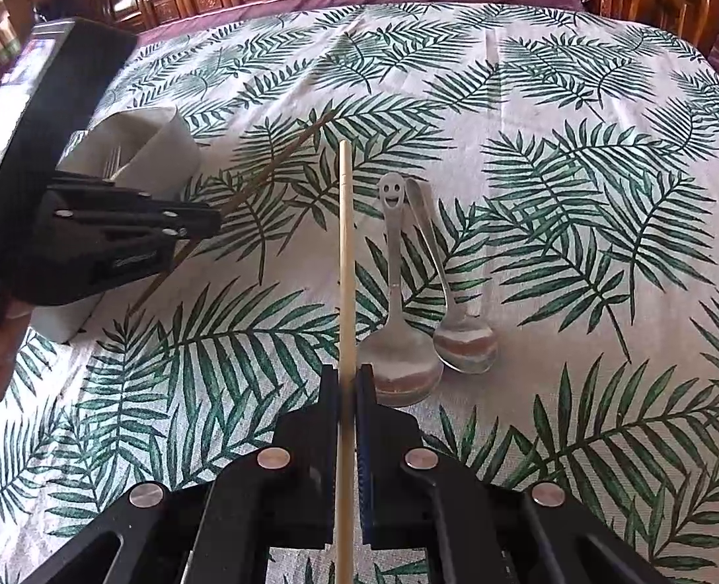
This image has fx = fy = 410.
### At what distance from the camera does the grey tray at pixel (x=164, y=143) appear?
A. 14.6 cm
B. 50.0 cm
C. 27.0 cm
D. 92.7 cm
C

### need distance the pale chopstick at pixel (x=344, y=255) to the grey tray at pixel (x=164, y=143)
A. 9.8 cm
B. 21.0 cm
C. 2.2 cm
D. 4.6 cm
B

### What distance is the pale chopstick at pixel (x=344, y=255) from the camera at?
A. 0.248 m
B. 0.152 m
B

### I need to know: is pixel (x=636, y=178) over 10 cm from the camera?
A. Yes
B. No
A

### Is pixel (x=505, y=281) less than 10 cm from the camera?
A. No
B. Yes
A

